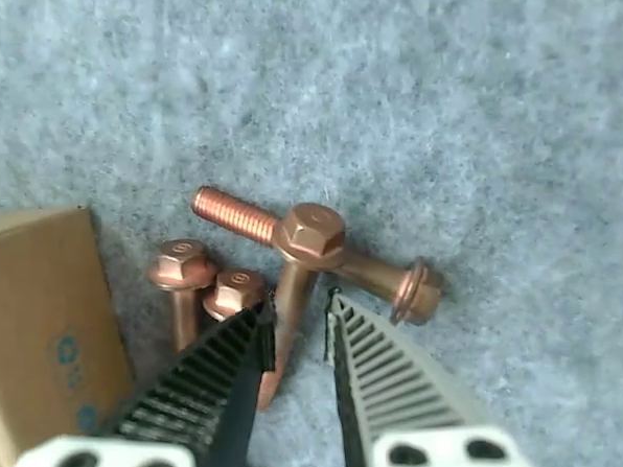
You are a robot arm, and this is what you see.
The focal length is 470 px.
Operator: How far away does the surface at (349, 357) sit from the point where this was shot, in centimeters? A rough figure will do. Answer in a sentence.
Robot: The range from the camera to the surface at (349, 357) is 10 cm.
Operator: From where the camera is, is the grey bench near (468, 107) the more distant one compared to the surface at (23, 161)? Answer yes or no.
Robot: no
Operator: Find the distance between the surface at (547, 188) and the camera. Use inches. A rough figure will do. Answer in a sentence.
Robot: Measured from the camera, the surface at (547, 188) is 5 in away.
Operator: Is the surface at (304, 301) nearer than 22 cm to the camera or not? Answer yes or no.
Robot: yes
